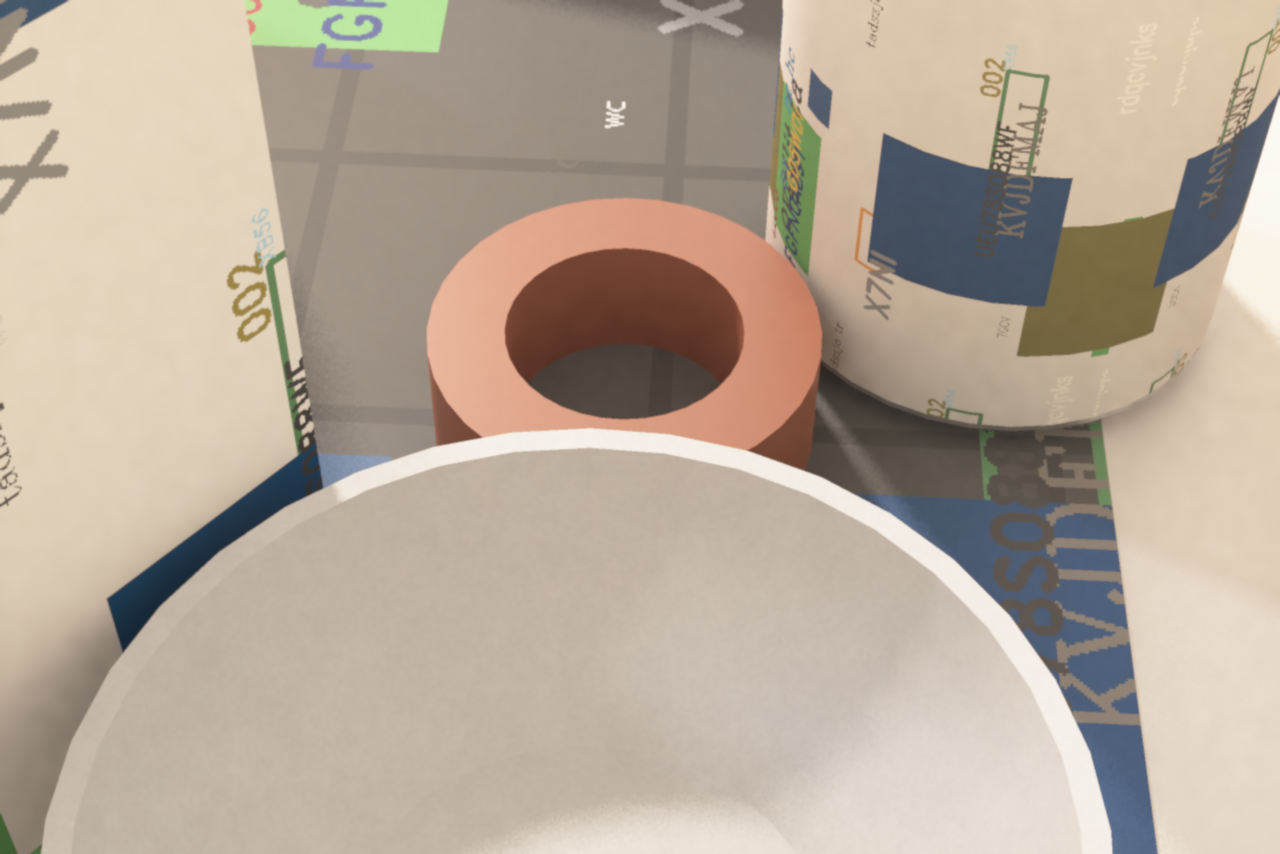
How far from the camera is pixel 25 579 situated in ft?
0.71

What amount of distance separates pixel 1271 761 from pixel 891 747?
0.05 metres

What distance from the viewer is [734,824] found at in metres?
0.24

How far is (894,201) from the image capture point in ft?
0.86

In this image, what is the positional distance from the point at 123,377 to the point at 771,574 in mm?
79

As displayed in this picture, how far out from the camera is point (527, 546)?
0.25 m

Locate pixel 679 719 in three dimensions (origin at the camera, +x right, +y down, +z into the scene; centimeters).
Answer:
(0.5, 3.5, 24.9)

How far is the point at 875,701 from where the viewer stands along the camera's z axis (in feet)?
0.78

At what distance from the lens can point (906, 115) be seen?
0.25m

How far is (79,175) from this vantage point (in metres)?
0.19

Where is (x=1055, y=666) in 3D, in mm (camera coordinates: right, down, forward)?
(53, 30, 263)

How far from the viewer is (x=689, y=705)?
249 millimetres

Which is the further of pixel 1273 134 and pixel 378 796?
pixel 1273 134

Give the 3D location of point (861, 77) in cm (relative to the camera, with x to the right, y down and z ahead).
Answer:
(2.7, -4.3, 25.3)

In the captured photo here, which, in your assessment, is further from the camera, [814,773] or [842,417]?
[842,417]

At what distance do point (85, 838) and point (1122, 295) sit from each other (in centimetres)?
14.4

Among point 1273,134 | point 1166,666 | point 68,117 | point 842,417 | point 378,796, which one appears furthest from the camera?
point 1273,134

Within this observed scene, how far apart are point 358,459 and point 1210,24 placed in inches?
4.94

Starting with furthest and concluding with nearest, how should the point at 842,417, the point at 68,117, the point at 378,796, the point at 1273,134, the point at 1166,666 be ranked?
the point at 1273,134, the point at 842,417, the point at 1166,666, the point at 378,796, the point at 68,117

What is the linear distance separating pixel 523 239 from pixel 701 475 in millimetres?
59

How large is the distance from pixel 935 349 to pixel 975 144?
36mm

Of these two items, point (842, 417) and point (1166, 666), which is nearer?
point (1166, 666)

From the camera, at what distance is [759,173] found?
326mm
